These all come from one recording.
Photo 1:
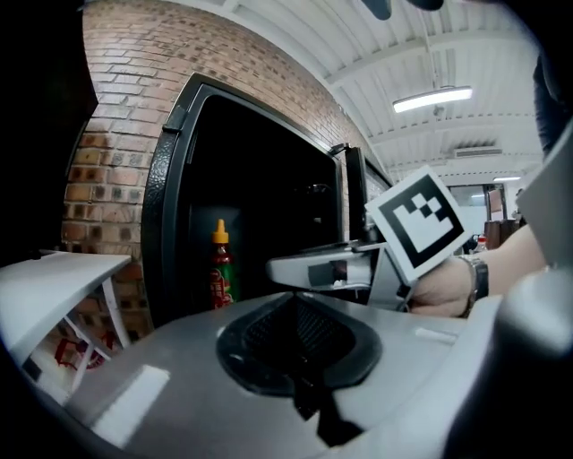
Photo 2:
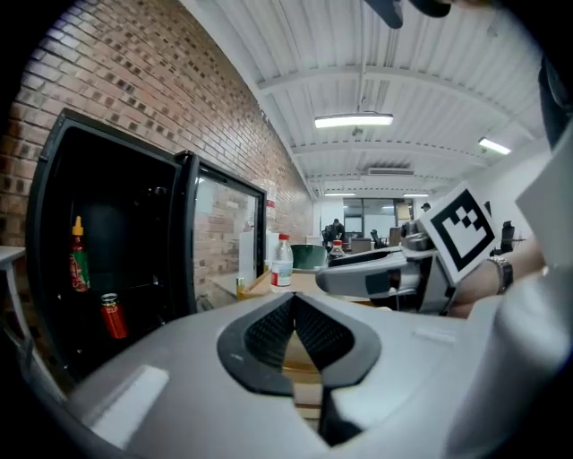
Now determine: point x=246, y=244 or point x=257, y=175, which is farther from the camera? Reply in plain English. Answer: Point x=257, y=175 is further.
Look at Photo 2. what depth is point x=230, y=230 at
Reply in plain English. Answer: Looks like 486 millimetres.
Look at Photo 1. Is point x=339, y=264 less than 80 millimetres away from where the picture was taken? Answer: Nope.
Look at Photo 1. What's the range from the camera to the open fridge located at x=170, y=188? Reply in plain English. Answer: The depth is 108 millimetres.
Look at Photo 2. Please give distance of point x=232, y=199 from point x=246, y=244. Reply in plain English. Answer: Just about 199 millimetres.
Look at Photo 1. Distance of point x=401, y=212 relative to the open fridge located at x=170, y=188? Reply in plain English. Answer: roughly 202 millimetres
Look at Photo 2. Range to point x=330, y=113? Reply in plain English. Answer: About 1842 millimetres.
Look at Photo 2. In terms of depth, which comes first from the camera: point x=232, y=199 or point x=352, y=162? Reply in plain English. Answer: The closer one is point x=232, y=199.
